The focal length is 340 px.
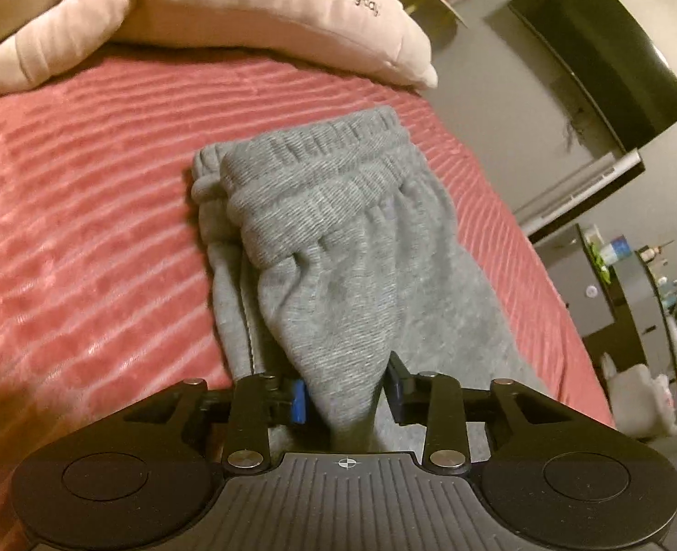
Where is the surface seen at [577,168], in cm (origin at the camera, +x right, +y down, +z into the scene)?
(130.9, -59.9, 150.8)

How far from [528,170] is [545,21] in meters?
0.875

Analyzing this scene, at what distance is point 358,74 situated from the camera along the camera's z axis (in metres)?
0.394

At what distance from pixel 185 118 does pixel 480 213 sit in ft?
1.259

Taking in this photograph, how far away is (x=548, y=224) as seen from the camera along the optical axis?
1466 mm

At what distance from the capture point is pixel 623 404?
1.140 meters

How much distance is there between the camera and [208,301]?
0.491 feet

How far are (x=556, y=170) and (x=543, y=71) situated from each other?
1.858 ft

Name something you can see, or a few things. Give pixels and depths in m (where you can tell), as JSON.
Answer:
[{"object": "cream pillow", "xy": [272, 19], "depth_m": 0.218}, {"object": "elastic waistband", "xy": [318, 161]}, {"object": "pink ribbed bed cover", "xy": [93, 193], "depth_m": 0.131}, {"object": "grey fleece pants", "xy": [345, 258], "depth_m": 0.144}]

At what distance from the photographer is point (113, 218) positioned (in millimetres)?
134

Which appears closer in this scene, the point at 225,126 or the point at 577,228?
the point at 225,126

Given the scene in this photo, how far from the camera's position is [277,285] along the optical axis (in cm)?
12.8

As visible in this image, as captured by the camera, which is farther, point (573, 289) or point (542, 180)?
point (542, 180)

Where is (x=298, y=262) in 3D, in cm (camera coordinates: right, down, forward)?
(-1.5, -0.5, 13.3)

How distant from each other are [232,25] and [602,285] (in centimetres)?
167.6

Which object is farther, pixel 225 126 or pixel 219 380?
pixel 225 126

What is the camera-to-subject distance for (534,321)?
40.7 cm

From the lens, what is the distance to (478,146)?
1753 millimetres
